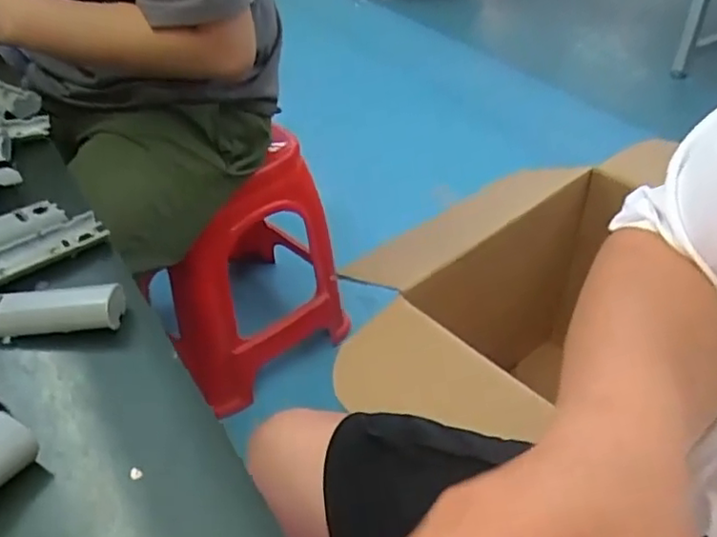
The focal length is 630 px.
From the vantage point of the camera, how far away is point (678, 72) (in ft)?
7.911

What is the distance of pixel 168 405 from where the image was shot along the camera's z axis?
360 mm

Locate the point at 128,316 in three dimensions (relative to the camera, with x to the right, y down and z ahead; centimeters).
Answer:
(-14.9, 3.1, 40.3)

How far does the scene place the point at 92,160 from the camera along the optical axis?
0.877 m

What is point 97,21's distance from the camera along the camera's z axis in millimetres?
748

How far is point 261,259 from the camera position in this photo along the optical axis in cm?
172.7

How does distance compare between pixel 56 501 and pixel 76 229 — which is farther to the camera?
pixel 76 229

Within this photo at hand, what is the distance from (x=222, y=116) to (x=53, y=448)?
2.345 ft

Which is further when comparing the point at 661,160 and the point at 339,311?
the point at 339,311

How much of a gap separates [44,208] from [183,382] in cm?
20.5

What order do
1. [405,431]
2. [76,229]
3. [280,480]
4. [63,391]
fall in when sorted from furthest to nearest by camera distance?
1. [280,480]
2. [405,431]
3. [76,229]
4. [63,391]

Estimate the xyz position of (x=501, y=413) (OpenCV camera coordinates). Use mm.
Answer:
(226, 230, 1015)

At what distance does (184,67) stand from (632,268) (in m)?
0.664

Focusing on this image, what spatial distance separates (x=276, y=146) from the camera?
1.136 meters

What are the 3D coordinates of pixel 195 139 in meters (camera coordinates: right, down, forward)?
(-0.241, -0.191, 0.927)

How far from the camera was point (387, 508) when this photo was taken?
57.1 cm

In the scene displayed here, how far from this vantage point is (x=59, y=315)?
385 mm

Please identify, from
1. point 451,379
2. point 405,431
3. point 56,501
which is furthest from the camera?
point 451,379

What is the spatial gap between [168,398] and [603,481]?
0.243 m

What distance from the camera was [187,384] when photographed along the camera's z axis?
0.371m

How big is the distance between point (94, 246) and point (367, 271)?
64.6cm

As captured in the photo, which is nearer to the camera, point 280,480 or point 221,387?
point 280,480

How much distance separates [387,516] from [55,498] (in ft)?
1.091
